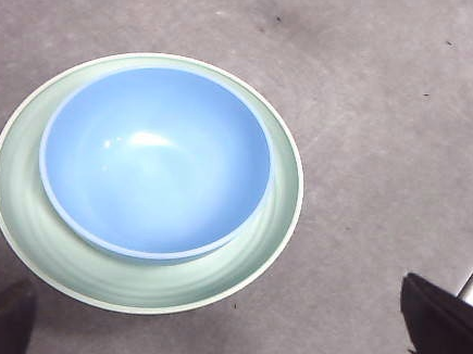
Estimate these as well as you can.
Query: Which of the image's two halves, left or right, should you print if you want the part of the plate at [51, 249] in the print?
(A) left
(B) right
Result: A
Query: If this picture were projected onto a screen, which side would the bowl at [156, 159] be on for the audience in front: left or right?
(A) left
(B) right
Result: A
